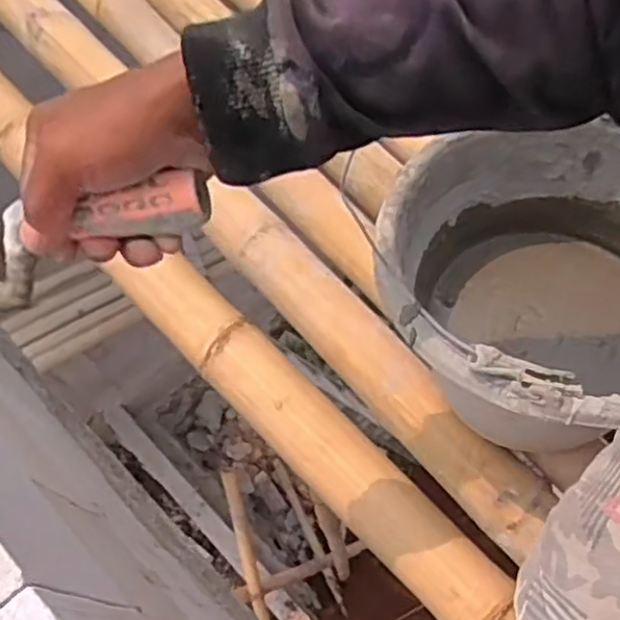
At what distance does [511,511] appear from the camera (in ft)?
1.947

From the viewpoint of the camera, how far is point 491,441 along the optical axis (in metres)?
0.619

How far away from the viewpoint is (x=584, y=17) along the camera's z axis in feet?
1.045

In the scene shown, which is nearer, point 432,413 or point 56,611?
point 56,611

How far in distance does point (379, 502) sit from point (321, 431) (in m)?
0.104

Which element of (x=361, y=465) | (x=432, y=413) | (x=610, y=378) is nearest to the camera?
(x=610, y=378)

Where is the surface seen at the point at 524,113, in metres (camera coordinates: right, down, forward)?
(0.111, -0.099, 0.365)

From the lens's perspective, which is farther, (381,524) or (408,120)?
(381,524)

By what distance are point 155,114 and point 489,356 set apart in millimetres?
233

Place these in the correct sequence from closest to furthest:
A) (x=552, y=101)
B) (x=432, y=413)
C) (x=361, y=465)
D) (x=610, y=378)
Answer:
(x=552, y=101) < (x=610, y=378) < (x=432, y=413) < (x=361, y=465)

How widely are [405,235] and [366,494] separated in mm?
303

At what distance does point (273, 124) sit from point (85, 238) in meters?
0.121

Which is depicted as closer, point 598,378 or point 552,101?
point 552,101

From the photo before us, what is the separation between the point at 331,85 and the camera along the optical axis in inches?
14.07

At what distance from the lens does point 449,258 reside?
24.43 inches

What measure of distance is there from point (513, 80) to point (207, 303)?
560mm

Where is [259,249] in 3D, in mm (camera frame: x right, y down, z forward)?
(-47, -59, 761)

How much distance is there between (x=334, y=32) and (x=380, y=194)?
0.415m

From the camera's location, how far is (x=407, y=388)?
663 mm

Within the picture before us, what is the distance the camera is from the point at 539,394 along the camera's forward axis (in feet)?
1.431

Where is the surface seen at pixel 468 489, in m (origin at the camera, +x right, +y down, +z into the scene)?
(0.147, 0.165, 0.621)

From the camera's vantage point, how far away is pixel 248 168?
0.393 meters

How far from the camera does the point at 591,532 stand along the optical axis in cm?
24.4
